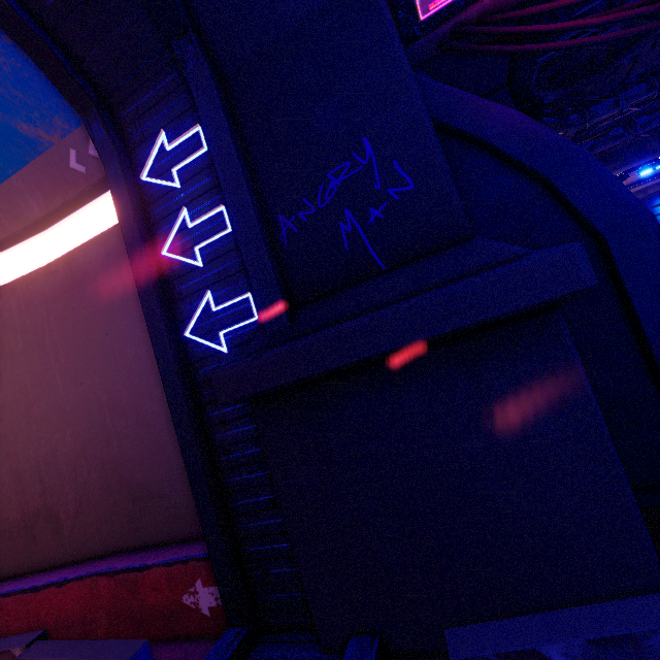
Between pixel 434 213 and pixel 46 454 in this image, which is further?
pixel 46 454

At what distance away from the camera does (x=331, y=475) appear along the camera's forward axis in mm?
4219

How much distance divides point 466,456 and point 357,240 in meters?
2.97

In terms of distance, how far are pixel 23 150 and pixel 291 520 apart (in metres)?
8.35

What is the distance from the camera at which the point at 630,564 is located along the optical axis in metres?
3.17

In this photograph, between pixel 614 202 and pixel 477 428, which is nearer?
pixel 477 428

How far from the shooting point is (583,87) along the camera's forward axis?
1393 cm

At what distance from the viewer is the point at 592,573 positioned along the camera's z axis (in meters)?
3.28

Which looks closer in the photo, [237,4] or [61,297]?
[237,4]

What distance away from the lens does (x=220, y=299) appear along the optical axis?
5.21 metres

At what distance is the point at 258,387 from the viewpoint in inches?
167

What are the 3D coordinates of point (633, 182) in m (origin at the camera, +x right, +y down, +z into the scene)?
(18.13, -8.84, 19.70)

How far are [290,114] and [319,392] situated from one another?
3.99 meters

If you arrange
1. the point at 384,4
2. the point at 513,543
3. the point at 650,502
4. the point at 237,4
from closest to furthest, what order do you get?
the point at 513,543
the point at 384,4
the point at 237,4
the point at 650,502

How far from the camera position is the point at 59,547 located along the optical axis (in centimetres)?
703

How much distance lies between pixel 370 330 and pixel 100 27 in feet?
20.6

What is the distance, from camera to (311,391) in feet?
14.1

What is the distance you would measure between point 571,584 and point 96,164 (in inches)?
372

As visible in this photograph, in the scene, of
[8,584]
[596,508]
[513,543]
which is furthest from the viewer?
[8,584]

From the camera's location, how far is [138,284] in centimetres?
551

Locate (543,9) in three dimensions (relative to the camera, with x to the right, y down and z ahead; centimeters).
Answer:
(344, -515, 531)

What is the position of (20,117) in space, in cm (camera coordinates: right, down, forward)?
(-572, -393, 609)

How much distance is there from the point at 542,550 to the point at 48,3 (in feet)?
31.6
